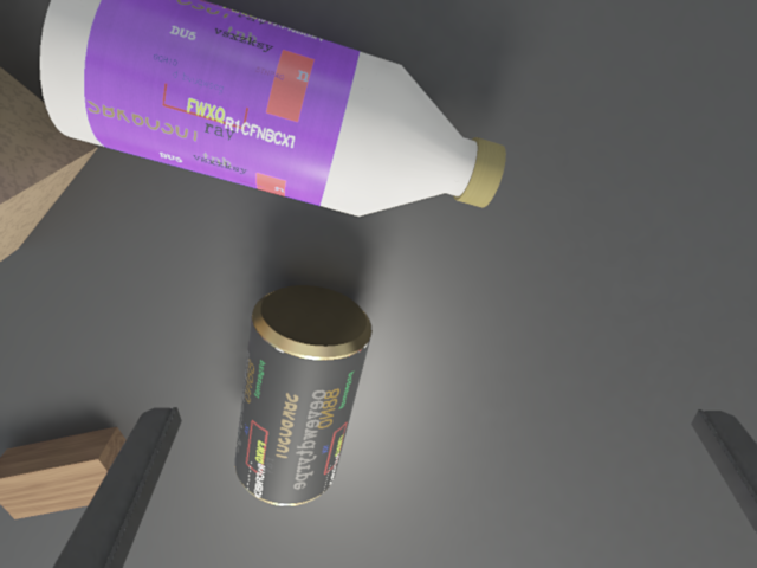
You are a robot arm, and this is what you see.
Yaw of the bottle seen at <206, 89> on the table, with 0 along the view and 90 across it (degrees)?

approx. 72 degrees

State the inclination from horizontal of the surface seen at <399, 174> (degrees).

approx. 31 degrees

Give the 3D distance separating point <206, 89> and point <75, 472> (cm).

approx. 28.8 centimetres

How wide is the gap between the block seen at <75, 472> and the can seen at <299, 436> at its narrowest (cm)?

approx. 9.2 centimetres

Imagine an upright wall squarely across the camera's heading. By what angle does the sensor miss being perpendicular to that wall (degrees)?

approx. 30 degrees

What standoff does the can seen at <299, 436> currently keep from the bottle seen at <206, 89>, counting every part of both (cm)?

approx. 6.4 centimetres

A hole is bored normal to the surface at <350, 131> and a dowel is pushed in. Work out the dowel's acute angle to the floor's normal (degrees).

approx. 16 degrees

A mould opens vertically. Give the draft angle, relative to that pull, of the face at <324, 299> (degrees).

approx. 0 degrees

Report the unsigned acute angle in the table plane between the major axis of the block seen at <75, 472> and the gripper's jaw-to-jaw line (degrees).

approx. 14 degrees

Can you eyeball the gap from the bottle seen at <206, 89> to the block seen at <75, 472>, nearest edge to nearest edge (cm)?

approx. 21.9 centimetres

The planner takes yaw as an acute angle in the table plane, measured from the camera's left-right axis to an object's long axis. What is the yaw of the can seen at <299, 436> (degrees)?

approx. 78 degrees

